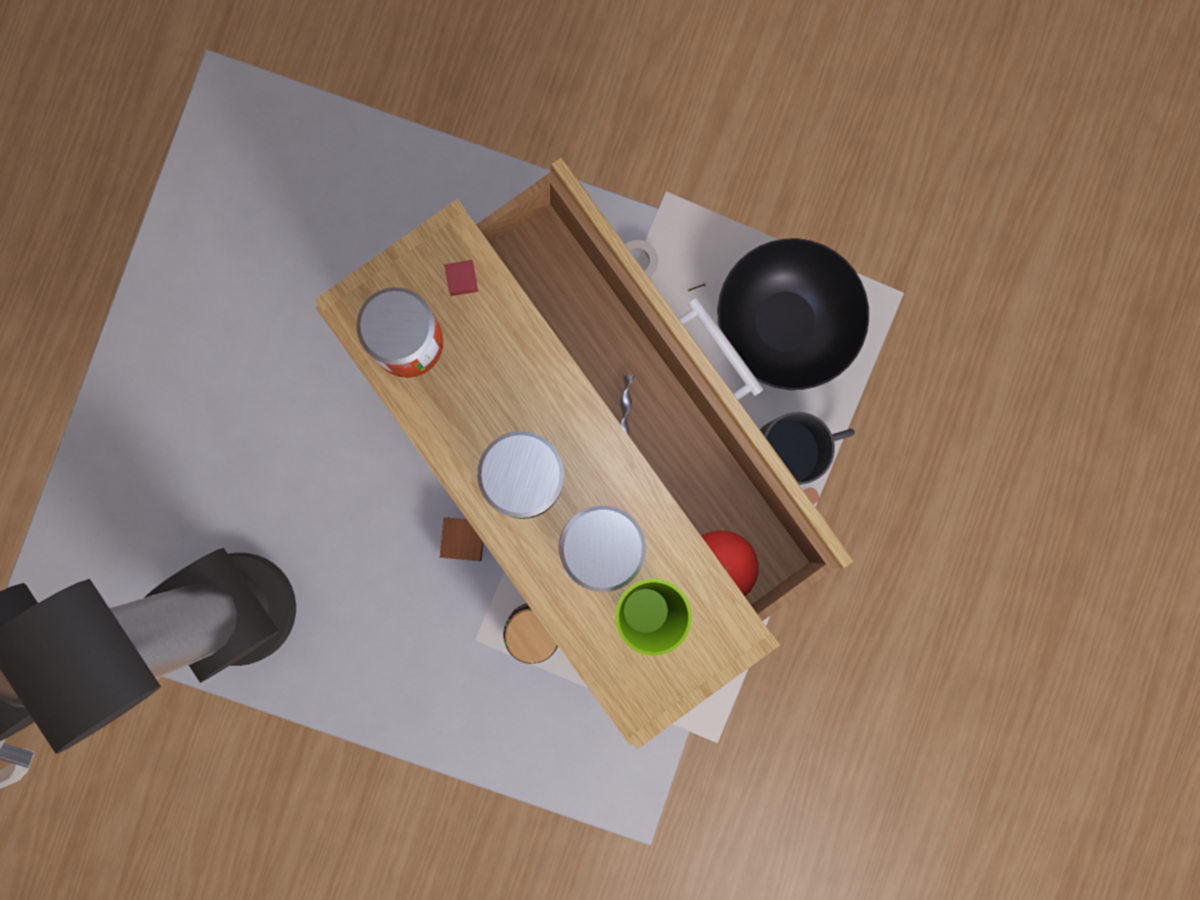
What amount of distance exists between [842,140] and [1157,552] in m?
0.975

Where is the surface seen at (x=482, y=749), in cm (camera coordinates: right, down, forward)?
(-14.9, 38.1, 201.9)

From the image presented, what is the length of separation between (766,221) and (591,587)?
1759 millimetres

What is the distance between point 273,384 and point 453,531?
0.305 metres

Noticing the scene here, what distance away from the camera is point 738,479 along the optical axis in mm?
1604

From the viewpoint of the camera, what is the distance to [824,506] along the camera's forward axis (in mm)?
2963

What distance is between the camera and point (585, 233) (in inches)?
59.89

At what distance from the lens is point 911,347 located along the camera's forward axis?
298.4 centimetres

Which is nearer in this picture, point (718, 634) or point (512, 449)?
point (512, 449)

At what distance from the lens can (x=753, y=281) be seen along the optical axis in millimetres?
2044

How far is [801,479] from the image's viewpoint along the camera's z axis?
2045mm

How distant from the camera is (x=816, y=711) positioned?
2.942 m

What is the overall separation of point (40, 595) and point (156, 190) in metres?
0.538

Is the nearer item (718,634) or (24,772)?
(718,634)

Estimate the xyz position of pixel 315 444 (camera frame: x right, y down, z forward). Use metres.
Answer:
(-0.364, -0.007, 2.033)

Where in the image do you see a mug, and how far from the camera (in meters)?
(803, 444), 2.048 meters

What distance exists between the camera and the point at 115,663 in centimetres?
140.3

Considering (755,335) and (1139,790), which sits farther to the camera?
(1139,790)
